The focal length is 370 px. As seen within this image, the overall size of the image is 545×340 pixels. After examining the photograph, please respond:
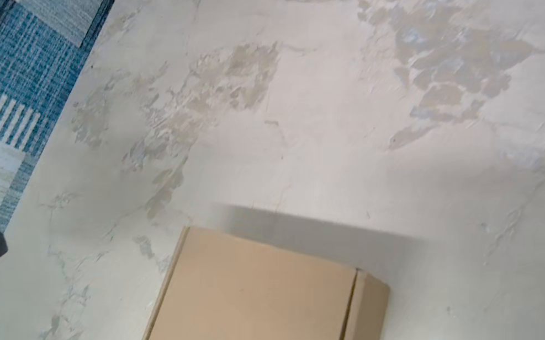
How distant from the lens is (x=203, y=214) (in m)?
0.365

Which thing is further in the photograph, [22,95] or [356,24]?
[22,95]

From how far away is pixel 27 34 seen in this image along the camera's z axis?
2.221 feet

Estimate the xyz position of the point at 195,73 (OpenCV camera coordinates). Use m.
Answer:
(-0.092, -0.111, 0.468)

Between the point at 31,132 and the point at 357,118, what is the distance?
0.618 metres

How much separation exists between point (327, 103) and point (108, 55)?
445 millimetres

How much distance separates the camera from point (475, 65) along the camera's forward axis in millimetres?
268

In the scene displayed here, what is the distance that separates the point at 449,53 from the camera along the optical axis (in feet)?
0.931

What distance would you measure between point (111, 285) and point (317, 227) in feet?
0.784

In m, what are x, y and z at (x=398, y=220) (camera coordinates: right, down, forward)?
(0.089, 0.034, 0.256)

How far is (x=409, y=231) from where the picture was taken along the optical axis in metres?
0.249

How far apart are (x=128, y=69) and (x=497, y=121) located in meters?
0.499

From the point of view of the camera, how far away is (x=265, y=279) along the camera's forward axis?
23.8cm

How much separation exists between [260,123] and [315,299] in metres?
0.196

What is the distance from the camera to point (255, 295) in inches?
9.37

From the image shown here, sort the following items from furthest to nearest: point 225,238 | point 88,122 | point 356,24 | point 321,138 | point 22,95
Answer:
point 22,95 > point 88,122 > point 356,24 > point 321,138 > point 225,238

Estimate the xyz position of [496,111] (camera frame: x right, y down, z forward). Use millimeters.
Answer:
(155, -38, 246)

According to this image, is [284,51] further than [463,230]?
Yes

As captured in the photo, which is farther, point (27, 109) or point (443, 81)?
point (27, 109)

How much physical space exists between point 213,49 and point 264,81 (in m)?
0.113

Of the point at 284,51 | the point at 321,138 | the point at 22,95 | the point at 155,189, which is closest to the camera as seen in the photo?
the point at 321,138

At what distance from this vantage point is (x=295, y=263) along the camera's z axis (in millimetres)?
231

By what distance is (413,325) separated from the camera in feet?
0.742
